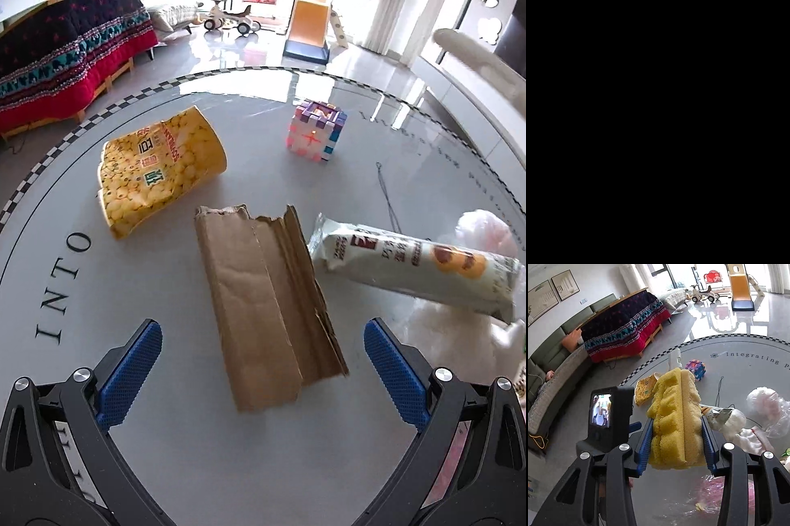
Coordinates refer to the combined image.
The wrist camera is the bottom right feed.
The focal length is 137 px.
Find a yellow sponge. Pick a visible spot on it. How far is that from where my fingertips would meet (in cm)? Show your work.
Where the fingertips would meet: at (678, 425), depth ≈ 12.9 cm
Yellow sponge: at (677, 417), depth ≈ 10.6 cm
Forward = object depth - fingertip depth = 10.6 - 12.9 = -2.3 cm
Right of the fingertips ≈ -0.1 cm
Down from the fingertips ≈ -1.3 cm
Distance = √(forward² + right² + down²) = √((-2.3)² + (-0.1)² + (-1.3)²) = 2.6 cm
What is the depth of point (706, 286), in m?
2.209
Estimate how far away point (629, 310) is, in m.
1.156
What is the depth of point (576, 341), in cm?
159.6
